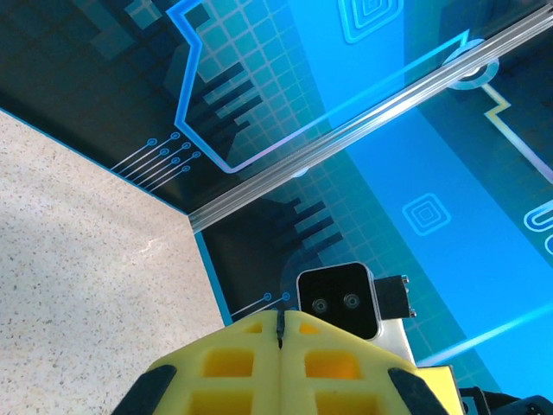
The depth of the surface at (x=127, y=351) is 0.416 m.
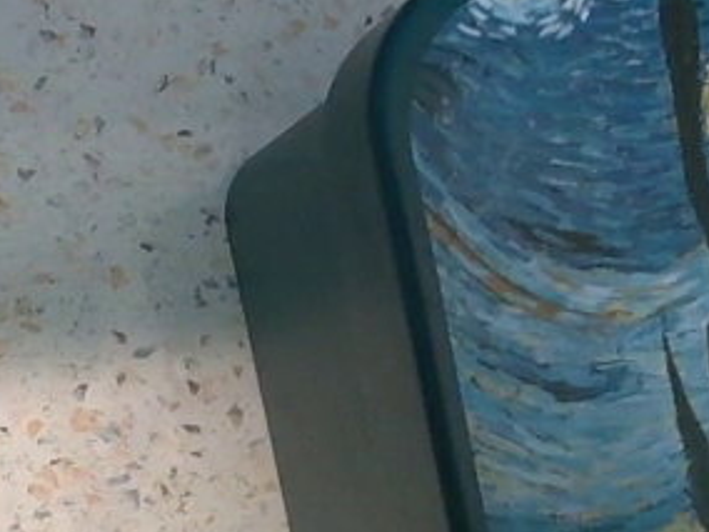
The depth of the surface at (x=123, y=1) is 0.155 m.
